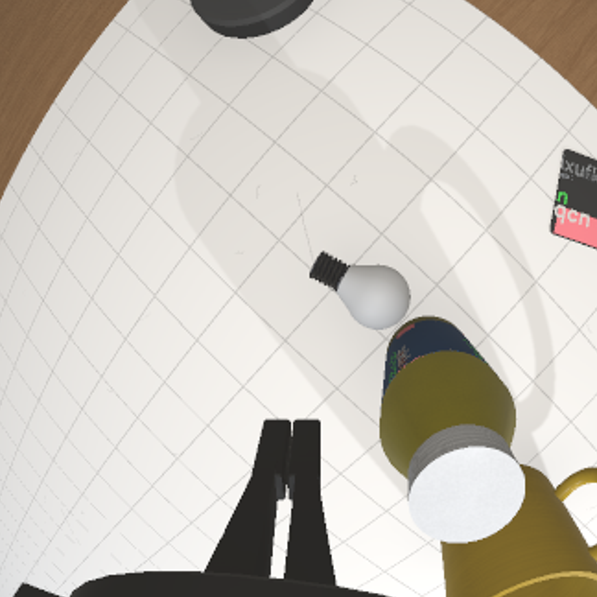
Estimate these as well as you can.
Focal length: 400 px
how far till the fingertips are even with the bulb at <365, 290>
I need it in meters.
0.08 m
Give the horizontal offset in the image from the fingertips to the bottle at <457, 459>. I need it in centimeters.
4 cm right
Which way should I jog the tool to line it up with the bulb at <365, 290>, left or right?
right
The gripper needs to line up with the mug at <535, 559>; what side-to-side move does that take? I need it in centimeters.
10 cm right
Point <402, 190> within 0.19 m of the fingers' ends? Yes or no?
yes
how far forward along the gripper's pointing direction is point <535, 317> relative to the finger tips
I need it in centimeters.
9 cm
